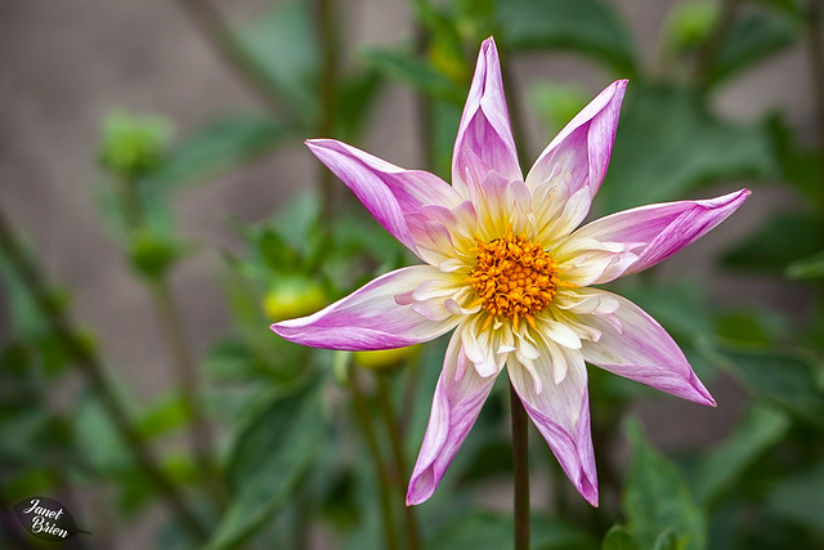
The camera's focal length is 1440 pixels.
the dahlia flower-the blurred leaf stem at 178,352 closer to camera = The dahlia flower
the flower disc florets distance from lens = 30.4cm
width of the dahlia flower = 9.2cm
